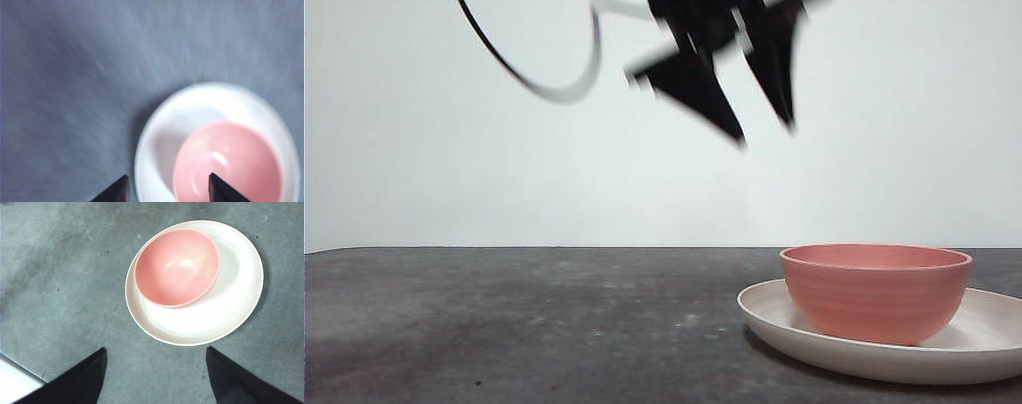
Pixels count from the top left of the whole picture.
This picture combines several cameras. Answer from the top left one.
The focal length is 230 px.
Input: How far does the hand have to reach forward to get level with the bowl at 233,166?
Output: 15.1 centimetres
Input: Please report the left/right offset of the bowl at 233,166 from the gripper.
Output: right 7.8 centimetres
